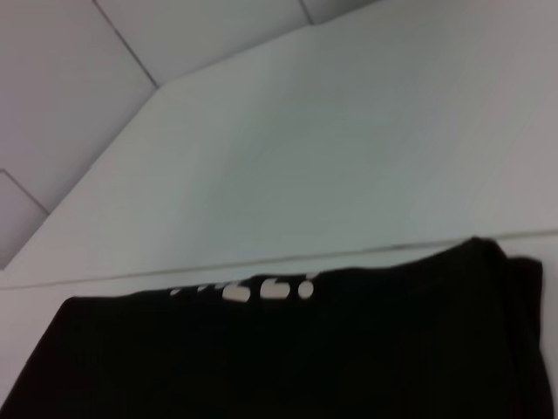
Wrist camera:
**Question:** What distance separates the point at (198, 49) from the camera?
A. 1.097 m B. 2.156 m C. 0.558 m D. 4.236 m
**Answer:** A

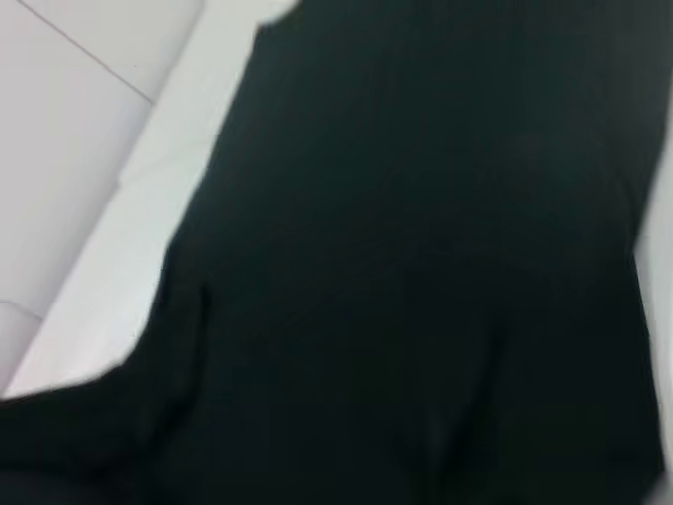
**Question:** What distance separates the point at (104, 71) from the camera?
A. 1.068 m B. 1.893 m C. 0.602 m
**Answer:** A

